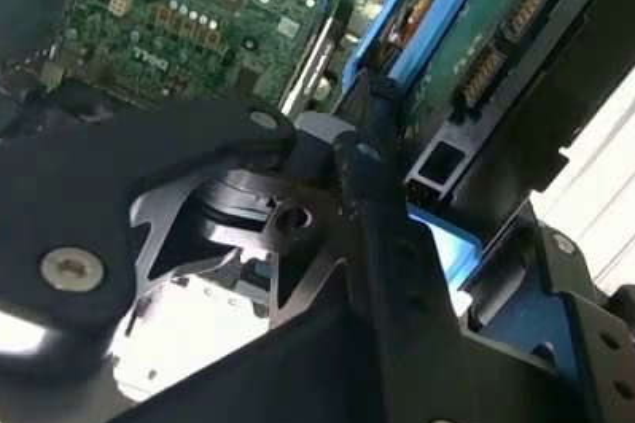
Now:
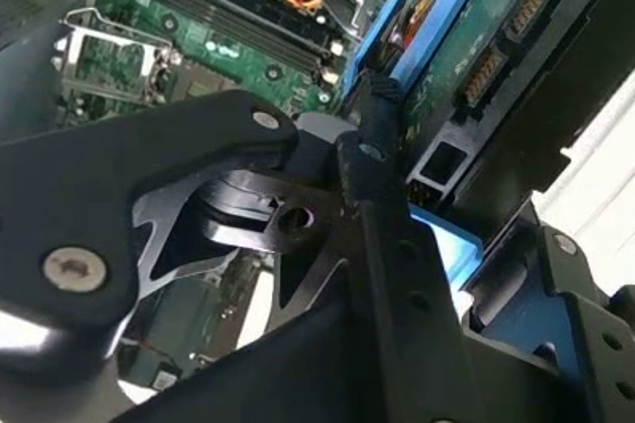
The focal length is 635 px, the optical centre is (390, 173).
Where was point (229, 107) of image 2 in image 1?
on the gripper
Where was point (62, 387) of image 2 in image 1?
on the gripper
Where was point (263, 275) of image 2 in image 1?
hidden
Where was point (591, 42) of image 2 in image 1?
moved
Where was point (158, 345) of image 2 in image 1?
hidden
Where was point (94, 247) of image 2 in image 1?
on the gripper
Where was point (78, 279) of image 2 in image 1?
on the gripper
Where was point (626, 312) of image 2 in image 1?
on the gripper
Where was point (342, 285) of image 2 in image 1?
on the gripper
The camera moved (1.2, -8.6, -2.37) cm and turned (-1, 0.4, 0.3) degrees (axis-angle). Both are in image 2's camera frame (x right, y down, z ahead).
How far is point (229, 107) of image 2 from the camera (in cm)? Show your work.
Same point in image 1: it moves with the camera, so can't triangulate
Depth by eye ≈ 10.7 cm
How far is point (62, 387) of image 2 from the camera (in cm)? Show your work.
Same point in image 1: it moves with the camera, so can't triangulate
Depth by eye ≈ 6.4 cm
